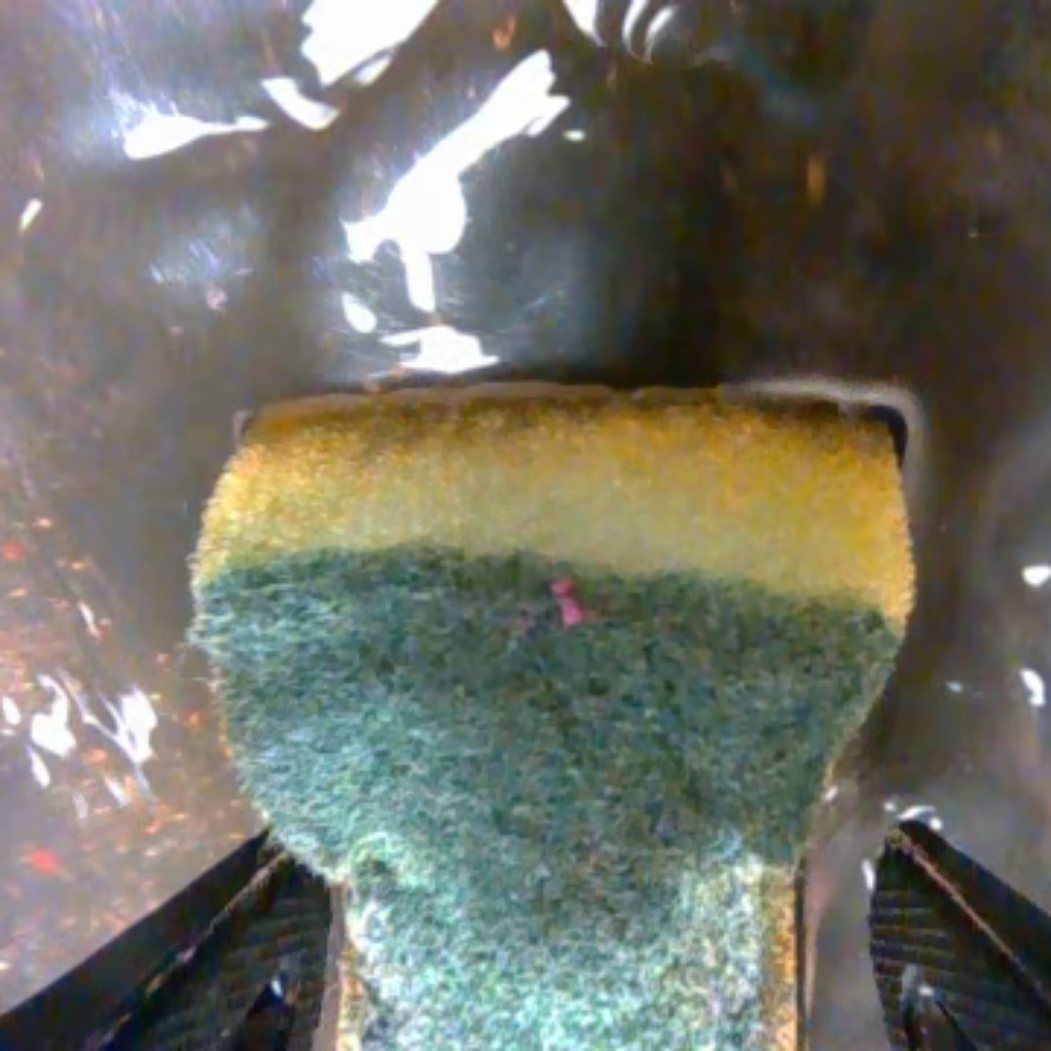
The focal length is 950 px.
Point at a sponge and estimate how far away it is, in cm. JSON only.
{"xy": [556, 594], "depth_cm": 6.6}
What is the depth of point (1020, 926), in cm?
6.9
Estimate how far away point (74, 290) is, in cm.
8.7
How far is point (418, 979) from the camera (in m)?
0.088
